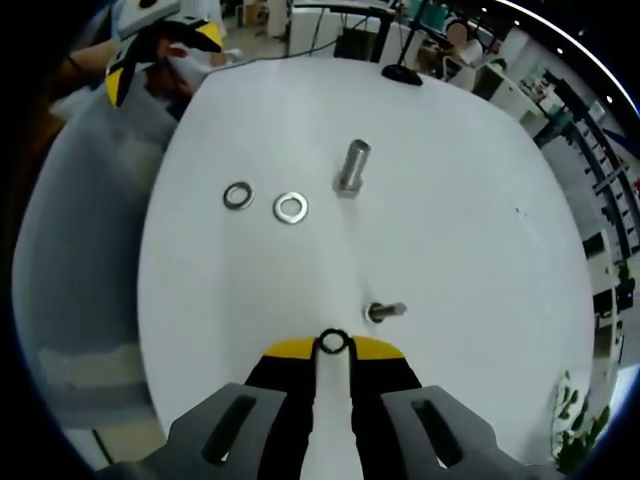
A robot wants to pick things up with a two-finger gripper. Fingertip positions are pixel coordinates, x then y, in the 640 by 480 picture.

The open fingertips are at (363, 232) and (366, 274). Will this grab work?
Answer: No

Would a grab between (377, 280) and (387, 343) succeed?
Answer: Yes

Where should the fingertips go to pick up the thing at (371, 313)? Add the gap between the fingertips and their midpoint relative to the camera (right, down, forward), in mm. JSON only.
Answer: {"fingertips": [[357, 303], [408, 318]], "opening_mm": 46, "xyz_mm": [45, 54, 158]}

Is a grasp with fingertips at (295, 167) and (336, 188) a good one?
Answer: No

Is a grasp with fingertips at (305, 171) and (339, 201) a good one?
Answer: No

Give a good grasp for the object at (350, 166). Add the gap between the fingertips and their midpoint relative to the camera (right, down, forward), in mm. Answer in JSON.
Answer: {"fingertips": [[332, 155], [375, 180]], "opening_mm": 49, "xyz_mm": [25, -76, 199]}

